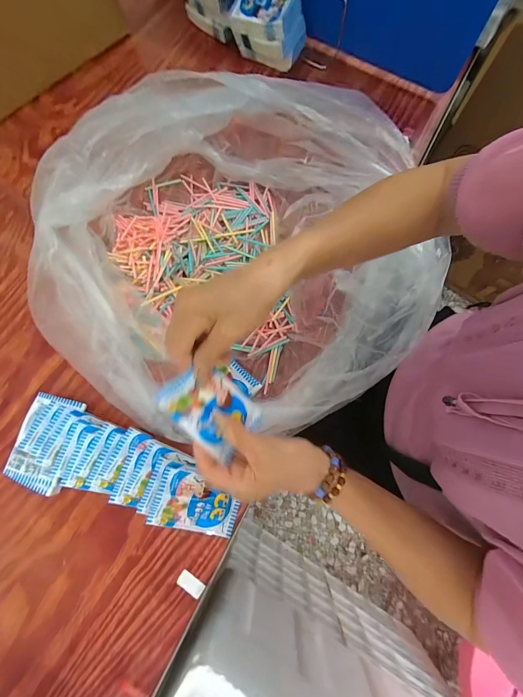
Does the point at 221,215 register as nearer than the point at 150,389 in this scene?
No

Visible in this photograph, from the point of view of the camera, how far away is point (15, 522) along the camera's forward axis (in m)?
0.370

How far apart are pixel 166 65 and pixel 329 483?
892 mm

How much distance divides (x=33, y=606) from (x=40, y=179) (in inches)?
19.45

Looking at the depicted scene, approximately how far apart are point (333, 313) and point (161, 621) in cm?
42.6

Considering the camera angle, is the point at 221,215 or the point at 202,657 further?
the point at 221,215

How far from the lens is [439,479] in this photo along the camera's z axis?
0.300 metres

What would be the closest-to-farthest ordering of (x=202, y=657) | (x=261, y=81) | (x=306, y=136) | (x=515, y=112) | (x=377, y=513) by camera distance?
(x=377, y=513) → (x=202, y=657) → (x=261, y=81) → (x=306, y=136) → (x=515, y=112)

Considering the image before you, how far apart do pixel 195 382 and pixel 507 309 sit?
277 millimetres

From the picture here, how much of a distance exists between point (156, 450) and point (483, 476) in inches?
12.88

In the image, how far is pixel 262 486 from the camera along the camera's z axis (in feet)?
0.909

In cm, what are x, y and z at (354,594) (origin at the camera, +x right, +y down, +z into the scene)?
(27.3, 72.0, 85.3)

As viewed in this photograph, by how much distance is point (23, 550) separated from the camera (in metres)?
0.360

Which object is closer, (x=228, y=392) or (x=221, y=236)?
(x=228, y=392)

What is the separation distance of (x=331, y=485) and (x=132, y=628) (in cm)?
29.8

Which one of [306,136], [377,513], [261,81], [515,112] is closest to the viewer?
[377,513]

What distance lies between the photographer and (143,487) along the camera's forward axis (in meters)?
0.343

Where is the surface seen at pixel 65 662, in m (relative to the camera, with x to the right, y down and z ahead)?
(-0.225, 0.361, 0.334)

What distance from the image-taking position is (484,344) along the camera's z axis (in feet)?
0.878

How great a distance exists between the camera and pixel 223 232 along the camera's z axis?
450 millimetres

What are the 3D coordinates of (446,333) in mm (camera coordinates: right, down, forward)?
(255, -20, 402)

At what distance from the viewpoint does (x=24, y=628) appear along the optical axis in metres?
0.338

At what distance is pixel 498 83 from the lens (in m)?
0.577
